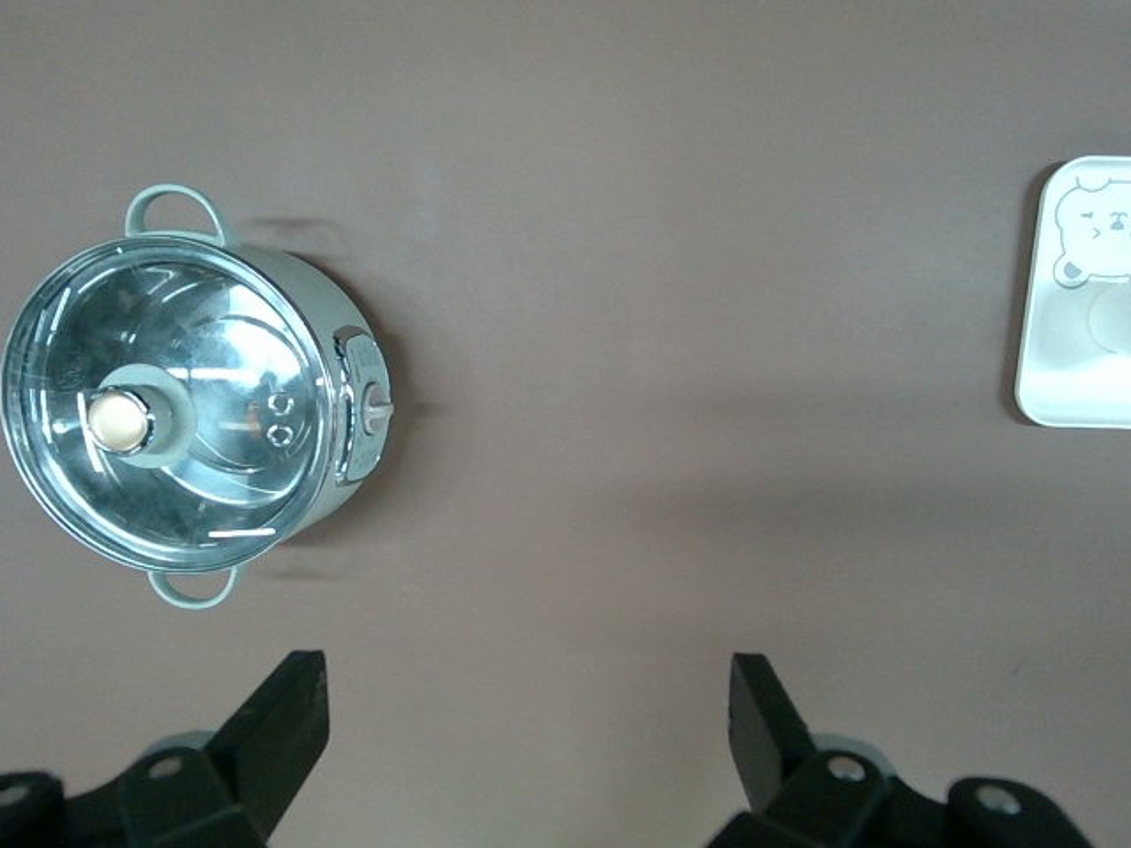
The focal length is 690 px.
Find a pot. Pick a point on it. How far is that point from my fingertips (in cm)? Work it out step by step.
Where the fingertips would meet: pixel (528, 690), depth ≈ 16.4 cm
Pot: pixel (257, 446), depth ≈ 55.1 cm
Forward = object depth − fingertip depth = 55.1 − 16.4 = 38.7 cm
Right of the fingertips ≈ -24.3 cm
Down from the fingertips ≈ -5.1 cm
Distance = √(forward² + right² + down²) = √(38.7² + (-24.3)² + (-5.1)²) = 46.0 cm
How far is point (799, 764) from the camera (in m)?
0.11
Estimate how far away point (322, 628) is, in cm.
64.9
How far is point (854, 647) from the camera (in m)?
0.63
